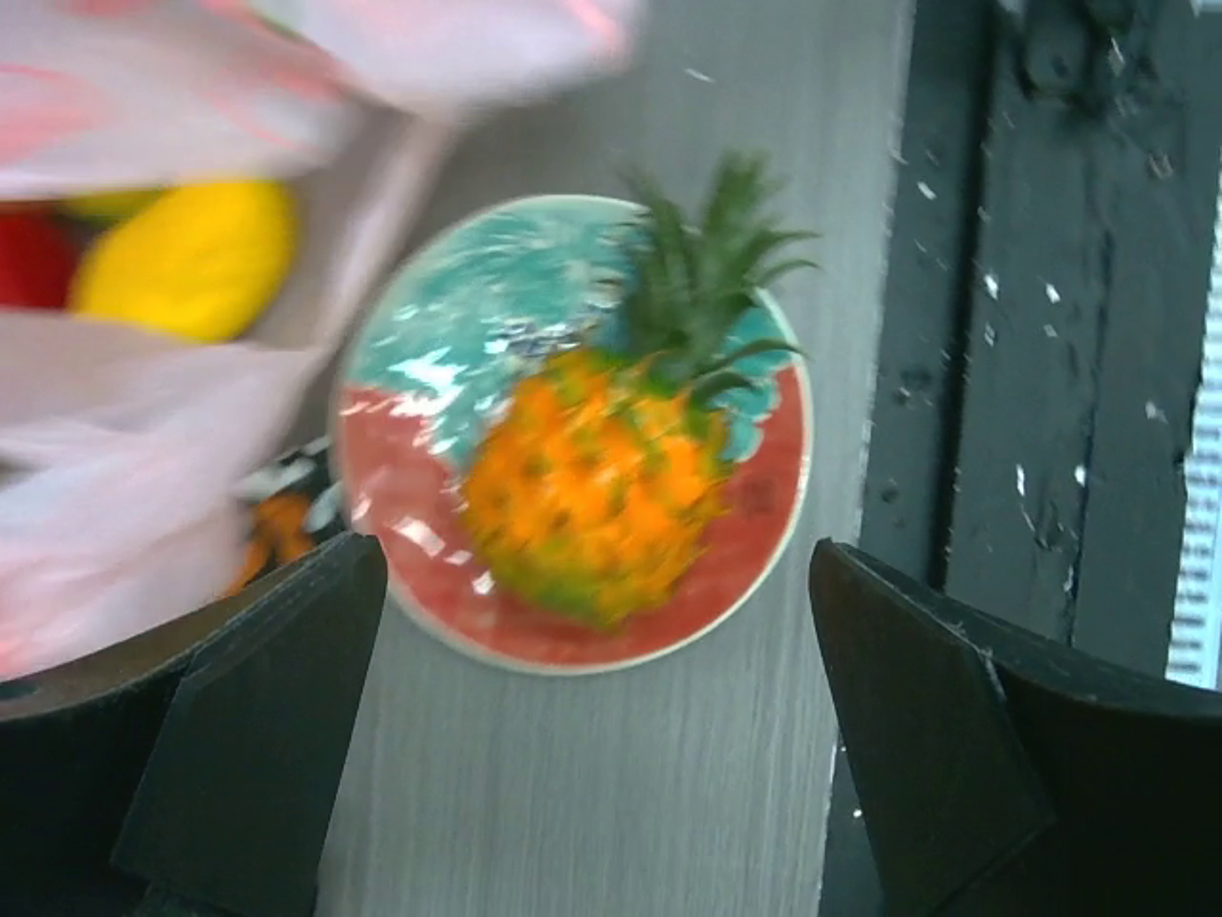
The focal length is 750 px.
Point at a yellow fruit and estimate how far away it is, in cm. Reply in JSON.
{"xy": [189, 260], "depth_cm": 33.9}
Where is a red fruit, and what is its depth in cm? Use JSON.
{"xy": [27, 260], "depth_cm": 33.8}
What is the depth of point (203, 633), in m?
0.093
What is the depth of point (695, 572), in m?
0.344
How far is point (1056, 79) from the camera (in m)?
0.344
